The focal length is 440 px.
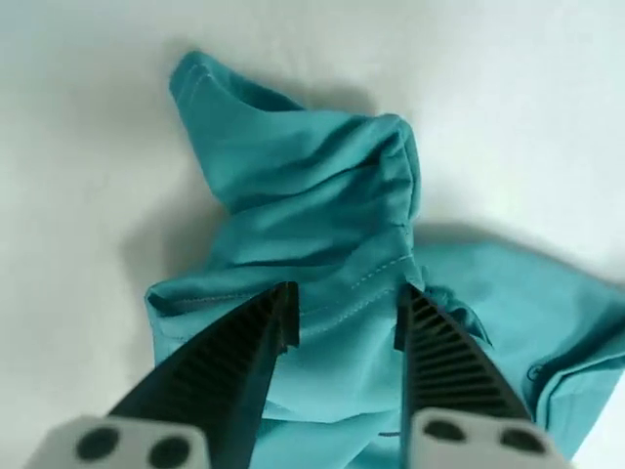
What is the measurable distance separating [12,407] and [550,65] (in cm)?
26.9

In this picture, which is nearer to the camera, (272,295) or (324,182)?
(272,295)

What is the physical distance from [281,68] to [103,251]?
101 millimetres

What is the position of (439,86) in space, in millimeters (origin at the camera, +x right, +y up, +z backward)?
(47, 59, -175)

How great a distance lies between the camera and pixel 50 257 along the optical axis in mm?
175

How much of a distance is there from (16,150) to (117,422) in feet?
0.435

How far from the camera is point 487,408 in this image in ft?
0.277

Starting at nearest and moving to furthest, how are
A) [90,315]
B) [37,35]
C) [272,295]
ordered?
1. [272,295]
2. [37,35]
3. [90,315]

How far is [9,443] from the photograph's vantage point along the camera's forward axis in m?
0.196

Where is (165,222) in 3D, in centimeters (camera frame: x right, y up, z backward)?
(-6.3, 0.5, -17.7)

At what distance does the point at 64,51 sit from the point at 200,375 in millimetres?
130

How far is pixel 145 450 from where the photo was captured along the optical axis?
71 millimetres

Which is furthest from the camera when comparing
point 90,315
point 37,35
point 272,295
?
point 90,315

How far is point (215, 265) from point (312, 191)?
1.81 inches

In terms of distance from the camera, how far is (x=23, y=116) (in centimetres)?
16.0

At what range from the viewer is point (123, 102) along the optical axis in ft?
0.534

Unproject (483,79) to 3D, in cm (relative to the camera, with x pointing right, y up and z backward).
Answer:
(6.5, 6.2, -17.7)

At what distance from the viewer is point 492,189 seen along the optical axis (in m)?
0.190

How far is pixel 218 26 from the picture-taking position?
16.0cm

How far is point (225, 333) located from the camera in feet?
0.356

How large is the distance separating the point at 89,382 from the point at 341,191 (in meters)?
0.138

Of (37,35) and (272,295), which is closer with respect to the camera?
(272,295)

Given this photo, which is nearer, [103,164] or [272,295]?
[272,295]
